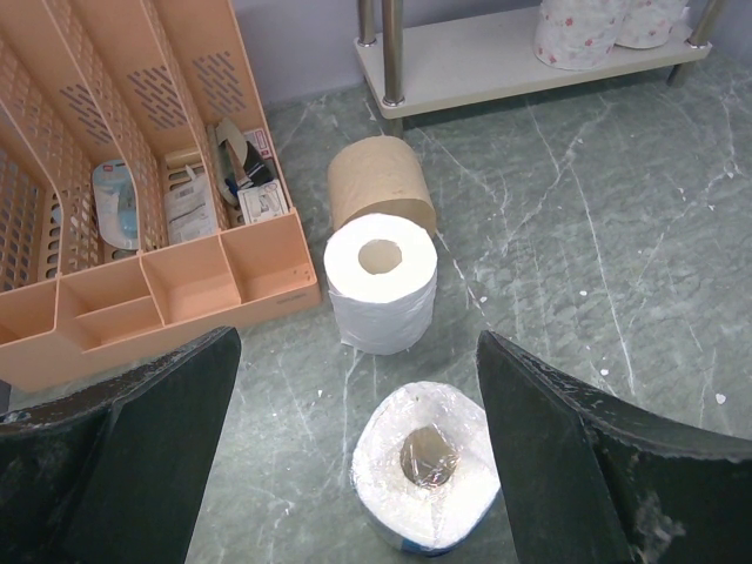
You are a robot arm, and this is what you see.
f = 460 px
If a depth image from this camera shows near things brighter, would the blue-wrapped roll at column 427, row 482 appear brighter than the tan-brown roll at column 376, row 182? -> Yes.
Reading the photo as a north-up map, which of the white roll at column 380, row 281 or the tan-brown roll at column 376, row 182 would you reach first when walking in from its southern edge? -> The white roll.
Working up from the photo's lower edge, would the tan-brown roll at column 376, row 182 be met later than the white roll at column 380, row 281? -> Yes.
